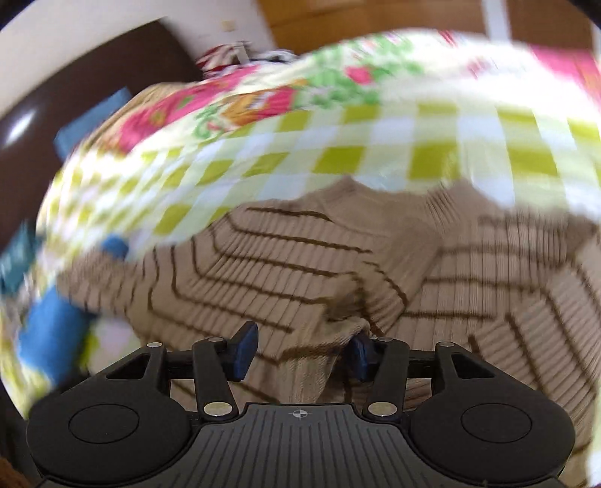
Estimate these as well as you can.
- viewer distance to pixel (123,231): 437 millimeters
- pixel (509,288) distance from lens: 151 millimeters
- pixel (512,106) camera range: 255 millimeters
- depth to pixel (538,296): 131 millimeters
